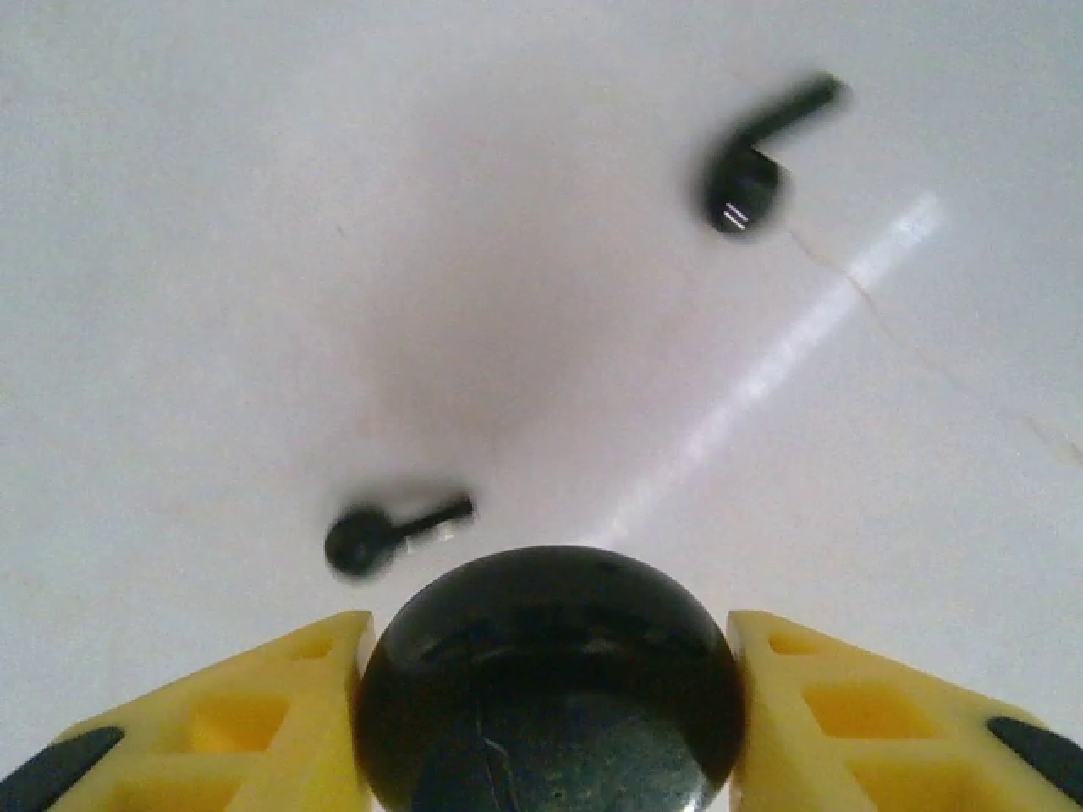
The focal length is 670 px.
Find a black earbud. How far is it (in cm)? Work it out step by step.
Position in the image: (742, 185)
Edge pixels: (714, 226), (807, 80)
Size in the image = √((807 - 714)² + (226 - 80)²) = 173 px
Real size ≈ 3.1 cm
Distance = focal length × real size / size in the image = 670 × 3.1 / 173 = 12.0 cm
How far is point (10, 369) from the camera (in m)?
0.130
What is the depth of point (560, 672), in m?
0.071
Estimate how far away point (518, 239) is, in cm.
12.8
